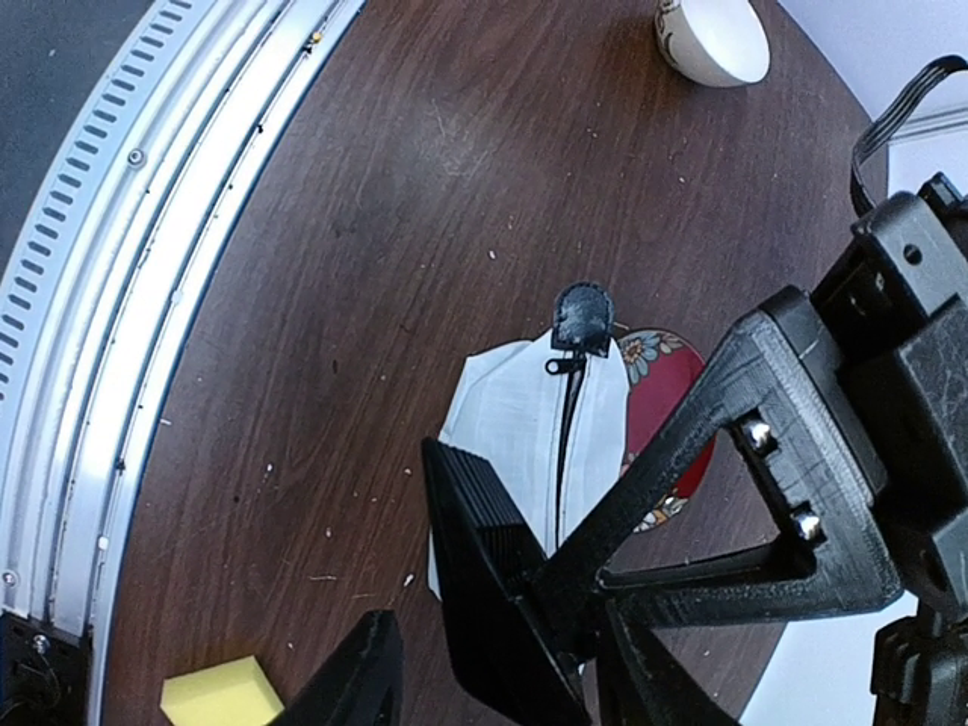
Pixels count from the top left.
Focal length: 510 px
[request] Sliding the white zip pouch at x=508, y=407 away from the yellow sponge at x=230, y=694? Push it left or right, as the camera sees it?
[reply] right
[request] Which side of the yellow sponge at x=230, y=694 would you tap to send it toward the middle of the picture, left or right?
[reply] left
